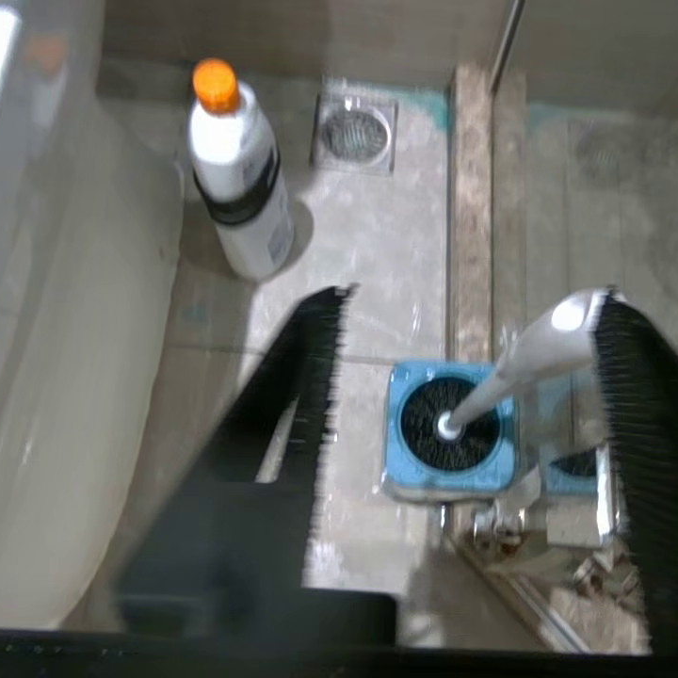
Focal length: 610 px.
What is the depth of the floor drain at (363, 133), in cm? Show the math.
Real size ≈ 9.8 cm
Endpoints: (315, 129), (392, 136)
Size in the image = √((392 − 315)² + (136 − 129)²) = 77 px
Depth = focal length × real size ÷ size in the image = 610 × 9.8 ÷ 77 = 77.6 cm
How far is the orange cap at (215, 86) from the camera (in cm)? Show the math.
Real size ≈ 4.0 cm
Endpoints: (210, 58), (221, 114)
Size in the image = √((221 − 210)² + (114 − 58)²) = 57 px
Depth = focal length × real size ÷ size in the image = 610 × 4.0 ÷ 57 = 42.8 cm
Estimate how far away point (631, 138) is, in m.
0.783
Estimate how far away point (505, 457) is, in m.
0.484
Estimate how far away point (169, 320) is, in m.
0.659
